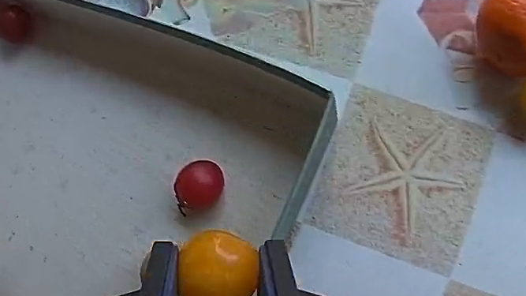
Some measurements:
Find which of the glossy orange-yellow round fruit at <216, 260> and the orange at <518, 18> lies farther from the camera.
It would be the orange.

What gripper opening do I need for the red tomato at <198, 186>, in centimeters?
2.0 centimeters wide.

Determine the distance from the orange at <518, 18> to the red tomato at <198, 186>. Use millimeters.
About 143 millimeters, straight-line.

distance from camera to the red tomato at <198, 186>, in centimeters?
Maybe 19.3 centimeters.

